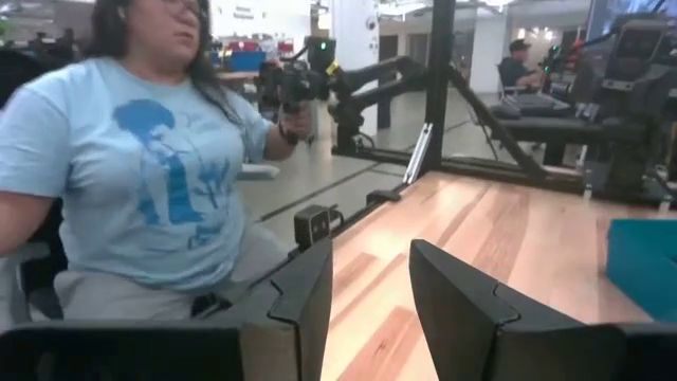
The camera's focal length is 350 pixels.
[request] Forward gap along the tool axis between gripper tips and the large blue bin at (x=633, y=257) in cm? Leave out the unit.
[reply] 21.4
[request] What's the vertical misalignment between the gripper heading and the large blue bin at (x=633, y=257), seen in the wrist cam in cm?
[reply] 13.2 down
[request] does the gripper need to shift left to line up with the large blue bin at (x=633, y=257)
Yes or no?
[reply] No
